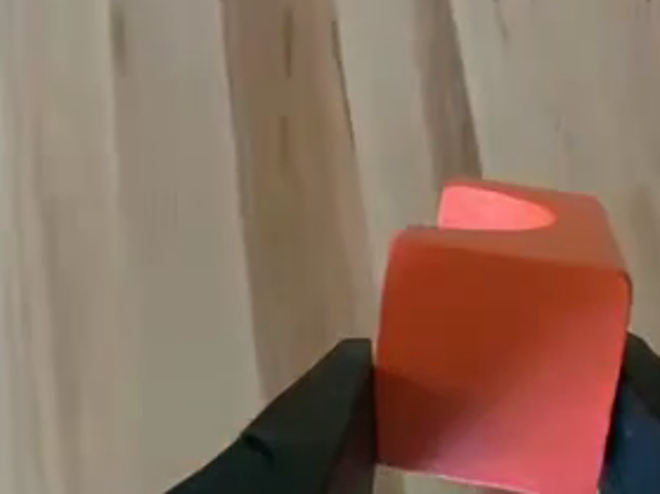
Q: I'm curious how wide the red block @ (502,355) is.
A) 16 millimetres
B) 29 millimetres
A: B
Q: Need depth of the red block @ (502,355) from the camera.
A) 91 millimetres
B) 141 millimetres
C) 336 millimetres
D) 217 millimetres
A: A
